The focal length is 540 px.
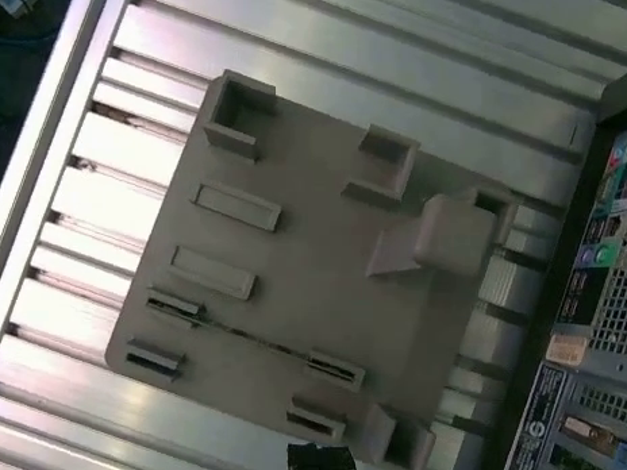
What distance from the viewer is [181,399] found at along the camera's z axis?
0.34 meters

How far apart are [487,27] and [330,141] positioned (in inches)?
5.44

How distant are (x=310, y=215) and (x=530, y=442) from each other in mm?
204

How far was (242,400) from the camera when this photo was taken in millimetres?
341

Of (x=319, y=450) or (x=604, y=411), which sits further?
(x=604, y=411)

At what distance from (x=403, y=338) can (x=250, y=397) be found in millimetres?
107

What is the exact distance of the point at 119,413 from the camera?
1.116ft

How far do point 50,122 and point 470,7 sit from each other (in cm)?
29.9

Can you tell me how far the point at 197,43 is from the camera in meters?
0.37

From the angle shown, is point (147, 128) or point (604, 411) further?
point (147, 128)

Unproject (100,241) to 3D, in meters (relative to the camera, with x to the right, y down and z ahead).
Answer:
(-0.142, 0.004, 0.351)

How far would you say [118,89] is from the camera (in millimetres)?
361

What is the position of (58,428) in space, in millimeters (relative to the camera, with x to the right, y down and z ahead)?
(-168, 128, 337)

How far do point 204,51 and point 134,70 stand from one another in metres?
0.05

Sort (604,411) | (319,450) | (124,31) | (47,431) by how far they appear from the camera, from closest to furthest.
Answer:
(319,450)
(604,411)
(47,431)
(124,31)

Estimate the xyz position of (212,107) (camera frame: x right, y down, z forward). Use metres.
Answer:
(-0.060, -0.075, 0.318)

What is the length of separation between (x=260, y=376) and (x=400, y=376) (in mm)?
92

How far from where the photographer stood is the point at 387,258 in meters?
0.32

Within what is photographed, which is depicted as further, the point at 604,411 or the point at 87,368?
the point at 87,368

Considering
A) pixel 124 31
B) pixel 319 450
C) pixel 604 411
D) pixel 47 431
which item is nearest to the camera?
pixel 319 450

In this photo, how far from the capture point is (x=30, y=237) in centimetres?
34.6

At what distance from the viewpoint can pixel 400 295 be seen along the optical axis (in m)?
0.36

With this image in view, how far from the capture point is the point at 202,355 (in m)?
0.34
